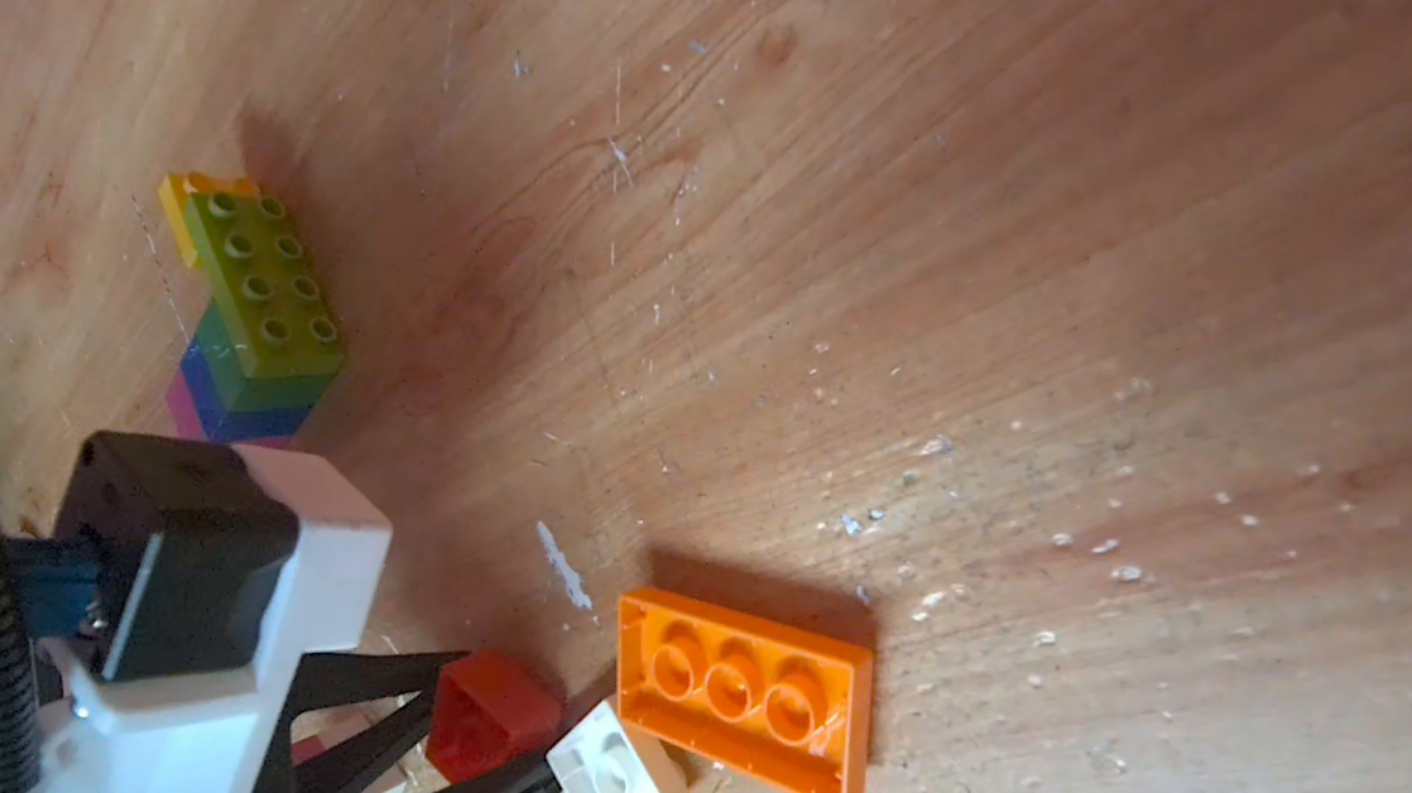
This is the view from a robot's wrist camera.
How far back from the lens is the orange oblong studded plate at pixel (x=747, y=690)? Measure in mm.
193 millimeters

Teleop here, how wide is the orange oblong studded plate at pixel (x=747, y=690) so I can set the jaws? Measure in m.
0.036 meters

